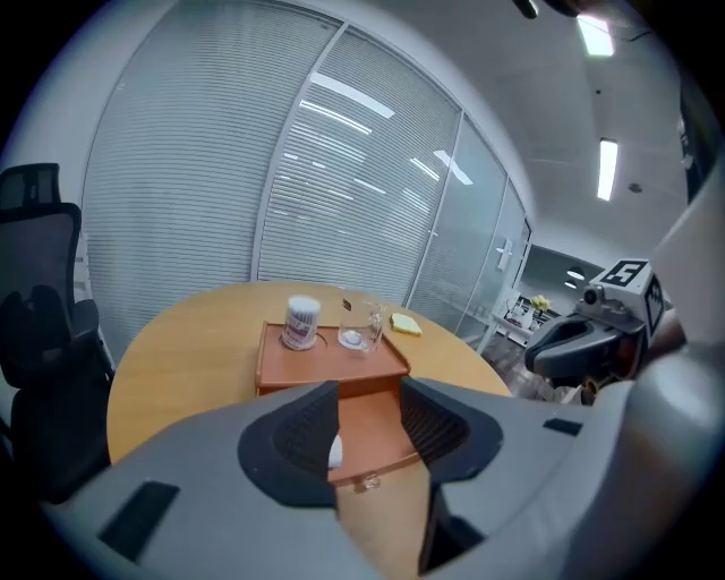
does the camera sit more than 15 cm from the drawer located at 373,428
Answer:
Yes.
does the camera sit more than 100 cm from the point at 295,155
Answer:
No.
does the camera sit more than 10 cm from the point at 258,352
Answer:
Yes.
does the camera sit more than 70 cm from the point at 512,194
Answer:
Yes.
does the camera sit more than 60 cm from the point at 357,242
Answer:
Yes.
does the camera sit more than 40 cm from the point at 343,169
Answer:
Yes.
